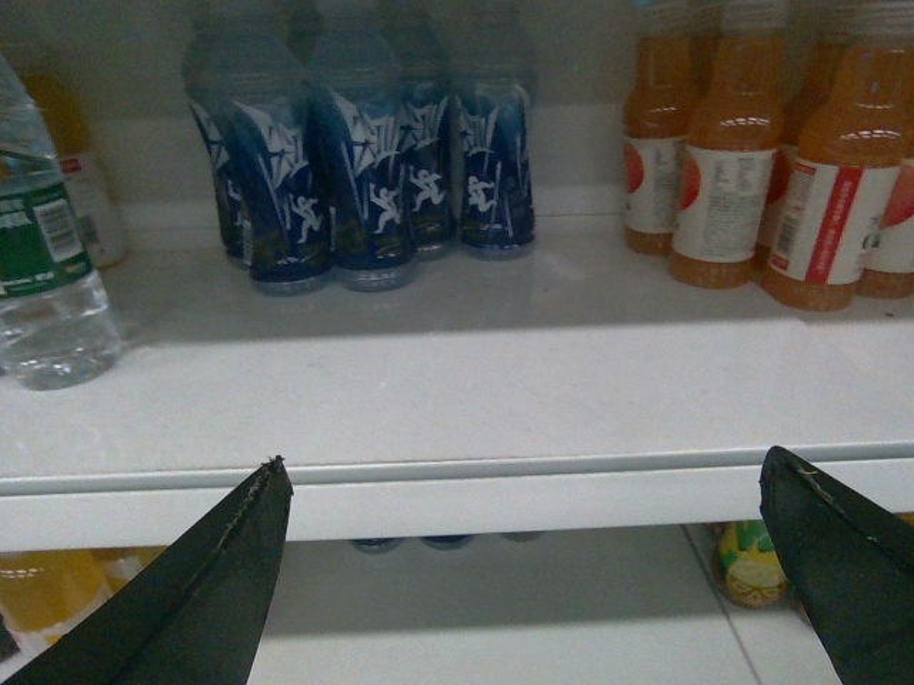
The estimated depth of the green wrap label located at 43,271 from the camera is 311 millimetres.
Relative to the jaws, the side-to-side position of the green wrap label located at 43,271 is 241 millimetres left.
